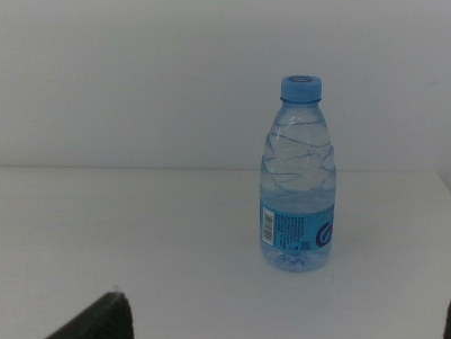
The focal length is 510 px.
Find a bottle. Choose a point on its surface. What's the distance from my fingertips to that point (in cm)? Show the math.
Where the fingertips would meet: at (290, 329), depth ~ 11.9 cm
Bottle: at (298, 171), depth ~ 40.7 cm
Forward = object depth - fingertip depth = 40.7 - 11.9 = 28.8 cm
Right of the fingertips ~ 2.3 cm
Down from the fingertips ~ -4.9 cm
Straight-line distance = sqrt(forward**2 + right**2 + down**2) = sqrt(28.8**2 + 2.3**2 + (-4.9)**2) = 29.3 cm
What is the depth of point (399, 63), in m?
0.588
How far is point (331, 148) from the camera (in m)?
0.420
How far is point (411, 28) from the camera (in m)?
0.570
